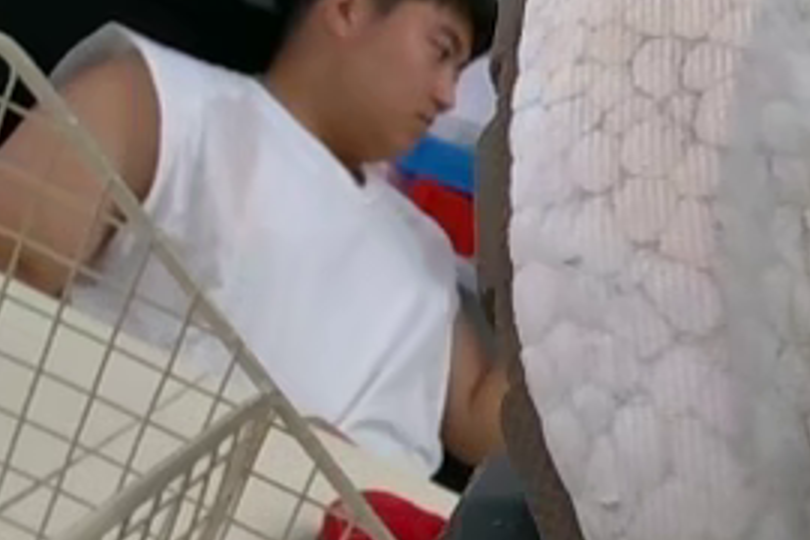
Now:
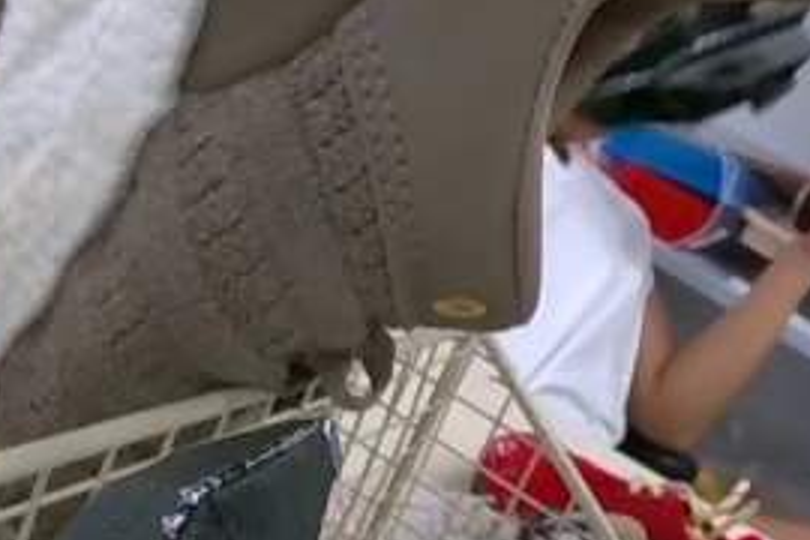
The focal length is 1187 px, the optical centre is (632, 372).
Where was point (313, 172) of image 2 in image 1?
moved
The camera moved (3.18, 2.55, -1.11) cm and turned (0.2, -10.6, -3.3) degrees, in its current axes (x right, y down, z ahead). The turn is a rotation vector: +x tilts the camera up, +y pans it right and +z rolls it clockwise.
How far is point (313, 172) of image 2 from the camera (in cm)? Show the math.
Same point in image 1: it moved, so can't triangulate
Depth by eye ≈ 15.9 cm
